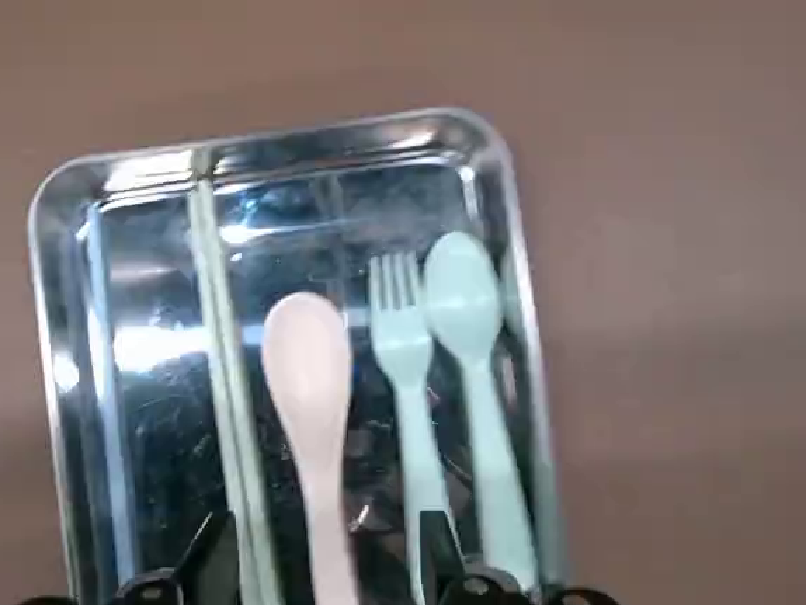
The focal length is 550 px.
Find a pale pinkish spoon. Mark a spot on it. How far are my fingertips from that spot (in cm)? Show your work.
Where the fingertips would meet: pixel (331, 529), depth ~ 15.6 cm
Pale pinkish spoon: pixel (311, 381), depth ~ 24.0 cm
Ahead = object depth - fingertip depth = 24.0 - 15.6 = 8.4 cm
Right of the fingertips ~ -1.4 cm
Down from the fingertips ~ -3.6 cm
Total distance = sqrt(ahead**2 + right**2 + down**2) = sqrt(8.4**2 + (-1.4)**2 + (-3.6)**2) = 9.2 cm
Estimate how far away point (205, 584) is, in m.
0.117
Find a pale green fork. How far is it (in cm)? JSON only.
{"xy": [402, 338], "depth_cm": 24.1}
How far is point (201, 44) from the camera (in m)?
0.257
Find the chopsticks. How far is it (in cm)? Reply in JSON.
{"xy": [226, 423], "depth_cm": 24.7}
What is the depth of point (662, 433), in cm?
24.5
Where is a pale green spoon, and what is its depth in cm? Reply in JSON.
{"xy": [465, 301], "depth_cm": 23.8}
